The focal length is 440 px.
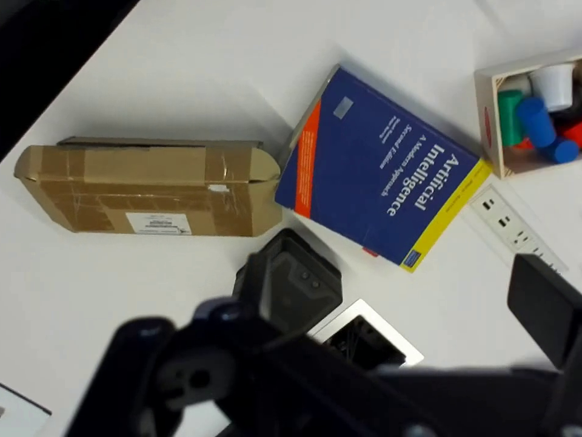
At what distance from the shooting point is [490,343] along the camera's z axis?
73.6 centimetres

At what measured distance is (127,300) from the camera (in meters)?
0.71

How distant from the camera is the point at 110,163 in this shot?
52.2 centimetres

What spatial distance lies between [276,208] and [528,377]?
50.9 cm

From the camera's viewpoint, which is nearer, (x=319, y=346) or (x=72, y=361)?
(x=319, y=346)

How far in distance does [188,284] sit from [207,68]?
32.6 centimetres

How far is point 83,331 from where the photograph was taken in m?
0.74

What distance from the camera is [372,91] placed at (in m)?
0.53

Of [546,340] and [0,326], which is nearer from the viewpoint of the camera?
[546,340]

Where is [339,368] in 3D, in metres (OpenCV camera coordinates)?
(0.010, 0.030, 0.088)

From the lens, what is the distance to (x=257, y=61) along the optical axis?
57.0 centimetres

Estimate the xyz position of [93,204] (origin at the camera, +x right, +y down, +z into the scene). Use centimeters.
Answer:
(-24.0, -1.7, 55.0)

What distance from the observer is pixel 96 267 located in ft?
2.27

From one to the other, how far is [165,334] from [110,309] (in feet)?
2.23

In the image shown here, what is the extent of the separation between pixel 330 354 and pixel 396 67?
53.9cm

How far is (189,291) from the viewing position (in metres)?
0.71

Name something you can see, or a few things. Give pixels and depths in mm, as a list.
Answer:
- black box [302, 292]: 619 mm
